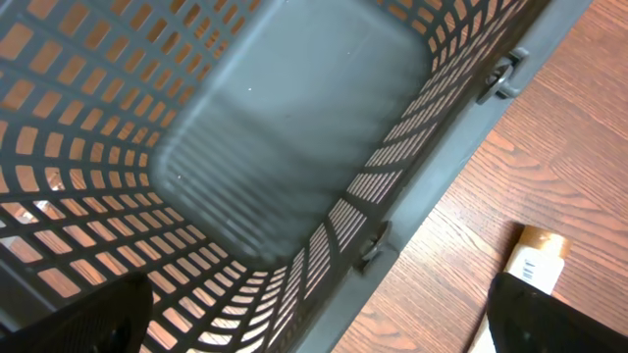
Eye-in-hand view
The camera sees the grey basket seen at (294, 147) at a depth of 413 mm.
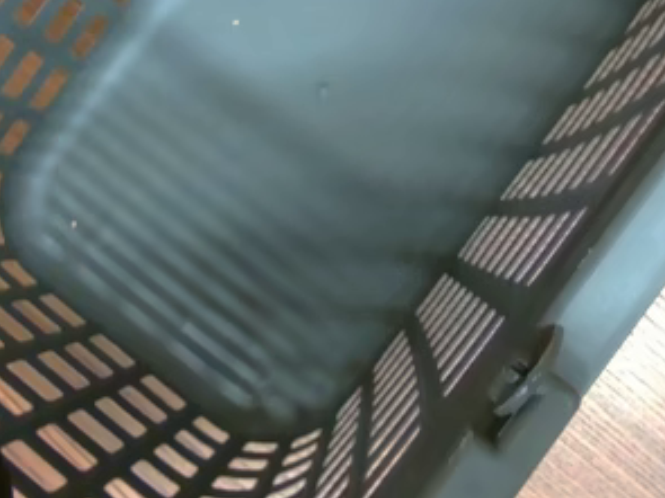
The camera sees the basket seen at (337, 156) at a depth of 410 mm.
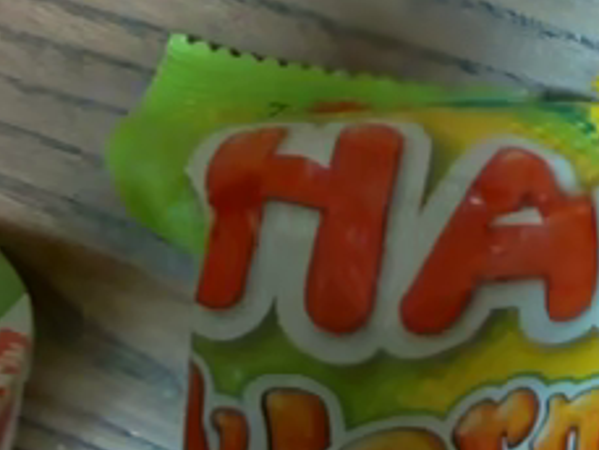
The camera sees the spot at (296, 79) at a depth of 114 mm.
